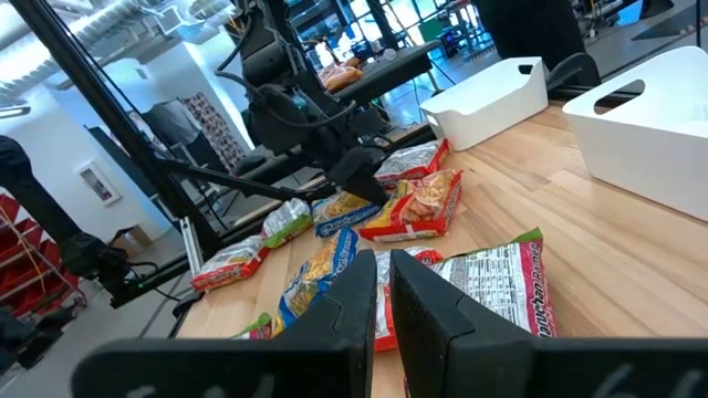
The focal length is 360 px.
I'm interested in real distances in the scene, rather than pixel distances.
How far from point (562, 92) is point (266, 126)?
499mm

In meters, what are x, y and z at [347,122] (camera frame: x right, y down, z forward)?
(-0.005, -0.110, 0.501)

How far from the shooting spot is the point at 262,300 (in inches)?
20.00

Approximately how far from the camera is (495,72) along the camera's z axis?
668mm

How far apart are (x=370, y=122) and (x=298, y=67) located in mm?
122

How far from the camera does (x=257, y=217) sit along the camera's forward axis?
0.821 m

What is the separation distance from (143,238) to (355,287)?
481.1 cm

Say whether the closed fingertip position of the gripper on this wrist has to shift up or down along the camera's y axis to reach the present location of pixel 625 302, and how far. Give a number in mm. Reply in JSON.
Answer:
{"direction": "down", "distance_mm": 52}

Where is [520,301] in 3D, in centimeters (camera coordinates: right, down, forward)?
(11.7, 6.9, 24.7)

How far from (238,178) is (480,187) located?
1.718 ft

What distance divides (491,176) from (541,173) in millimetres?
67

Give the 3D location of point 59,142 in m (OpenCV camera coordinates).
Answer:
(-3.146, -0.638, 3.824)

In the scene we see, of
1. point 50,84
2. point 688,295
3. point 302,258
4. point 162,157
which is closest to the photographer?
point 688,295

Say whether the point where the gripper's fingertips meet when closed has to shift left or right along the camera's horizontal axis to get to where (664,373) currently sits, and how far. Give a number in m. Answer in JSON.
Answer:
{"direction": "right", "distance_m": 0.021}

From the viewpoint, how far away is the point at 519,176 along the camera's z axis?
18.31 inches

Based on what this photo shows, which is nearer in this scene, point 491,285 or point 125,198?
point 491,285

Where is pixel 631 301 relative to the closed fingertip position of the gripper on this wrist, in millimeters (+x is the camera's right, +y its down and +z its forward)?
(185, 51, 139)

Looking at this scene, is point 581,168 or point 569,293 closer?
point 569,293

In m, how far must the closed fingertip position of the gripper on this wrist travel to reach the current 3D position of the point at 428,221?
0.327

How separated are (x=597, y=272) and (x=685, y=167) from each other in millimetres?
99

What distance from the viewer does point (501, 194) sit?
1.476 feet

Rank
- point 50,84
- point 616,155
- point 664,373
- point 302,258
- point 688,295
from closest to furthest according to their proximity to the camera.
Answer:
point 664,373
point 688,295
point 616,155
point 302,258
point 50,84

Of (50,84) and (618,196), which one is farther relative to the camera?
(50,84)

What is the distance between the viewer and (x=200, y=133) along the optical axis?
403.6 centimetres

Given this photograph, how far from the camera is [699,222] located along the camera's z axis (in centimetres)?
27.7

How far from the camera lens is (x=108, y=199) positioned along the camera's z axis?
13.394 ft

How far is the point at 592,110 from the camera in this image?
0.382 m
